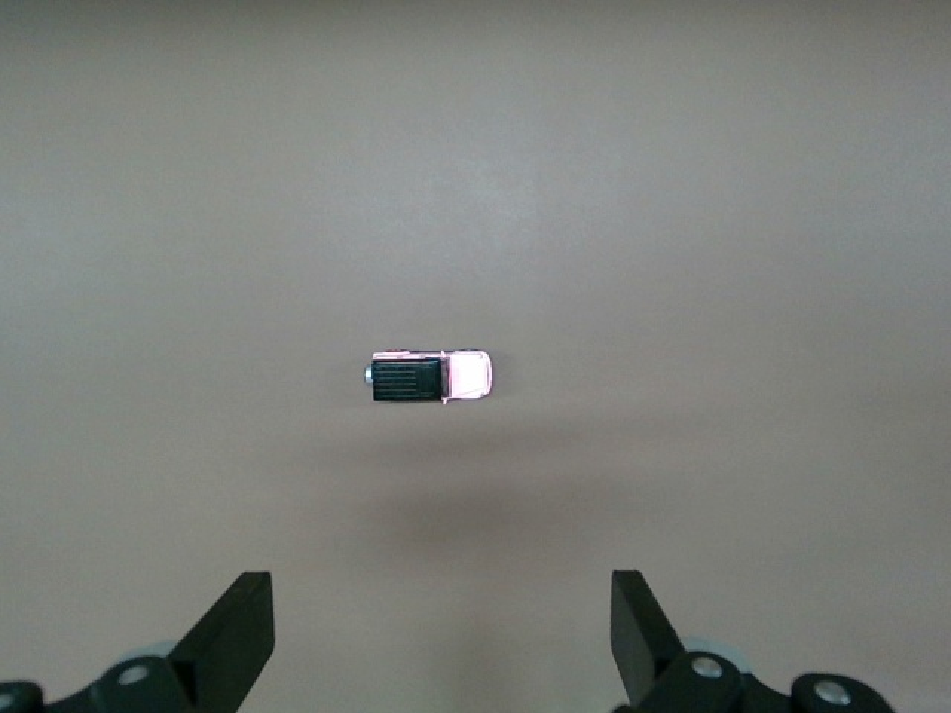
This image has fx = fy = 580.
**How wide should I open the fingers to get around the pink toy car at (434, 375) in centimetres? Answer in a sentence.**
The pink toy car at (434, 375) is approximately 5.1 cm in width.

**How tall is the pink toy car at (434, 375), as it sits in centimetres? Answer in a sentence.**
The pink toy car at (434, 375) rises 4.4 cm from the tabletop.

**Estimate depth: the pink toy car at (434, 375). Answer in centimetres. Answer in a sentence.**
Judging by eye, the pink toy car at (434, 375) is 59.0 cm from the camera.

